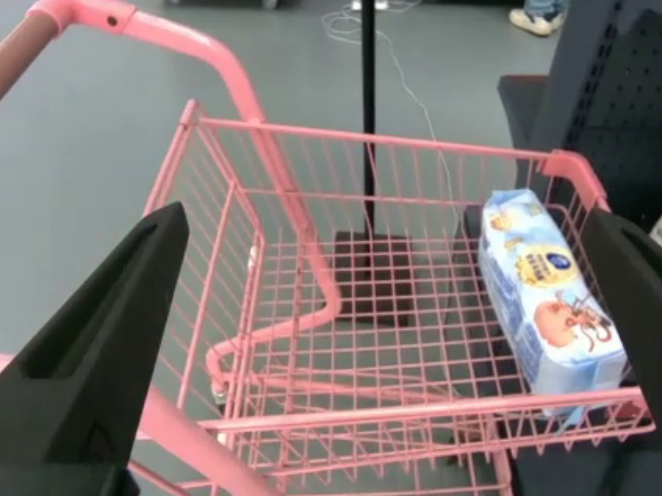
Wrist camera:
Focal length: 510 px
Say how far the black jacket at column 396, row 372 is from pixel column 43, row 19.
I don't see the black jacket anywhere in the frame.
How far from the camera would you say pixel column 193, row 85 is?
About 74.9 inches
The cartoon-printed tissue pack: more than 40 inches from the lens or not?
No
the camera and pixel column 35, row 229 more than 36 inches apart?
Yes
